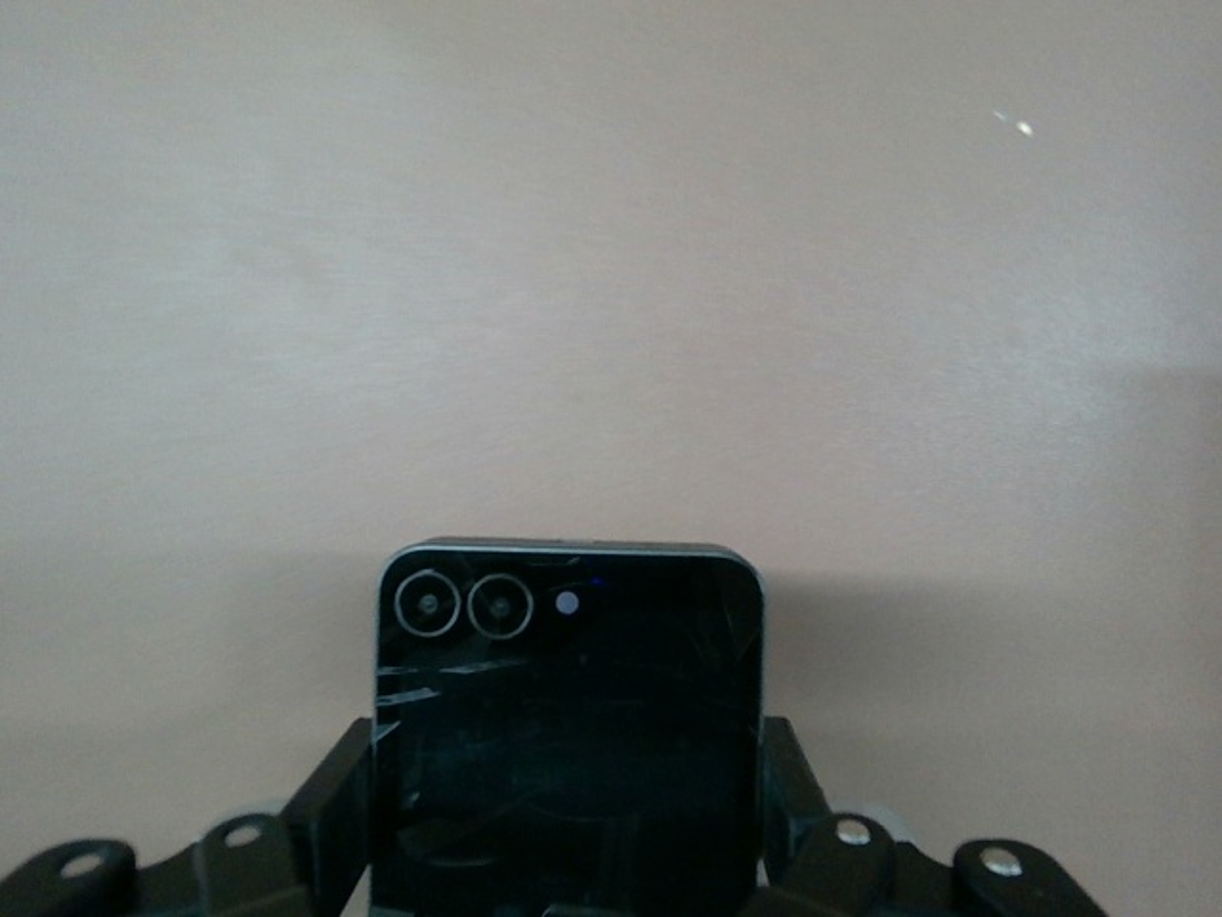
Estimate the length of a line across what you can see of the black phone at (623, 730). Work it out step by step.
Actual size ≈ 7.1 cm
Endpoints: (375, 727), (759, 733)
Apparent size = √((759 - 375)² + (733 - 727)²) = 384 px
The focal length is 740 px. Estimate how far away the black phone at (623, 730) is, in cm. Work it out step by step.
Depth = focal length · actual size / apparent size = 740 · 7.1 / 384 = 13.7 cm
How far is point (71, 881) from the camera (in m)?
0.098
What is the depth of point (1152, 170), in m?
0.233
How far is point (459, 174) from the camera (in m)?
0.206
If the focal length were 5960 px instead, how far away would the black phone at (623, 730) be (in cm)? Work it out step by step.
Depth = focal length · actual size / apparent size = 5960 · 7.1 / 384 = 110.2 cm
